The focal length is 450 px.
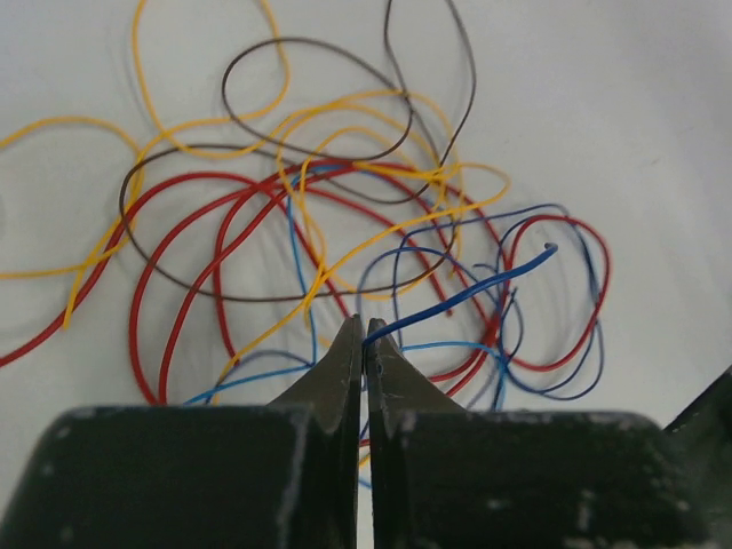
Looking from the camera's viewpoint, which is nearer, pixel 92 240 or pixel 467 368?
pixel 92 240

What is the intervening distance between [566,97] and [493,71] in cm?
6.4

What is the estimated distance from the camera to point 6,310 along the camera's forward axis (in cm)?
17.5

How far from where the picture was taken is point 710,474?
0.981ft

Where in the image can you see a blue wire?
(458, 300)

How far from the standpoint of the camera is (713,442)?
308 millimetres

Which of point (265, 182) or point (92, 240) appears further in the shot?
point (265, 182)

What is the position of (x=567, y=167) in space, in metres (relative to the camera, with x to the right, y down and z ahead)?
(0.137, -0.076, 0.307)

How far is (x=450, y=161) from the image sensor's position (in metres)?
0.27

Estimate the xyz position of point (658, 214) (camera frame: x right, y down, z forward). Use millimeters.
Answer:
(218, -48, 334)

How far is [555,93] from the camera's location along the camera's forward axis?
0.32m

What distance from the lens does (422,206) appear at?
25.5cm

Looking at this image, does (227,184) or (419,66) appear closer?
(227,184)

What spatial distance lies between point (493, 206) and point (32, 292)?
9.41 inches

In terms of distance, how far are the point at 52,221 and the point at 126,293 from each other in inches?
1.66

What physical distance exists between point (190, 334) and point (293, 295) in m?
0.05

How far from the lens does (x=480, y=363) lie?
24.7 centimetres

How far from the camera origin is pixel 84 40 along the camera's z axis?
8.05 inches
